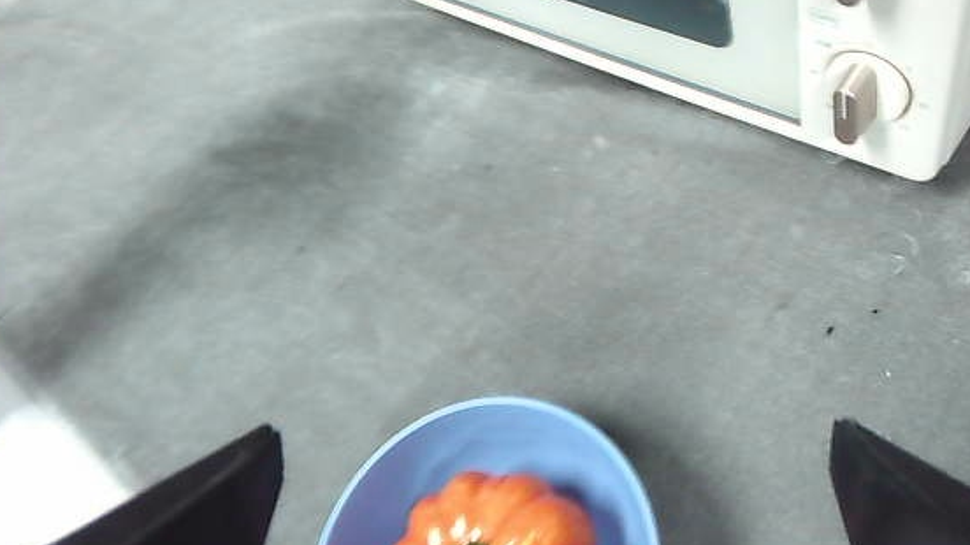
**What side-to-side motion aligns the claw with the bowl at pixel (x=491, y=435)?
A) 2.8 cm left B) 2.8 cm right**
A

**please estimate depth for the bowl
A) 34.2 cm B) 54.7 cm**
A

